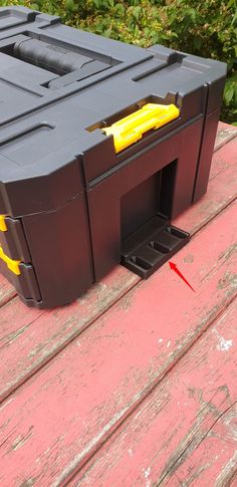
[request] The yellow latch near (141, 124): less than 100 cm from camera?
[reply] Yes
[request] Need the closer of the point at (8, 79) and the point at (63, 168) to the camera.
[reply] The point at (63, 168)
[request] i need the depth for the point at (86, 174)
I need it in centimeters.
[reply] 77.5 cm
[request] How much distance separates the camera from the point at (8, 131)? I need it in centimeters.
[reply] 78.8 cm
